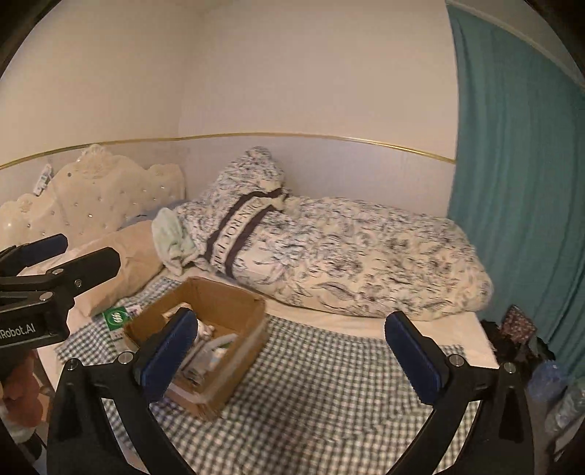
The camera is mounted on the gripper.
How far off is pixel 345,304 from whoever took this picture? 65 centimetres
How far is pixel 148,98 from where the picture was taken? 121 centimetres
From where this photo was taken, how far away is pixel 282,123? 131 centimetres
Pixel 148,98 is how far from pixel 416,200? 204 centimetres
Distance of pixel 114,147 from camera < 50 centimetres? No
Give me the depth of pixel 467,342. 51 centimetres
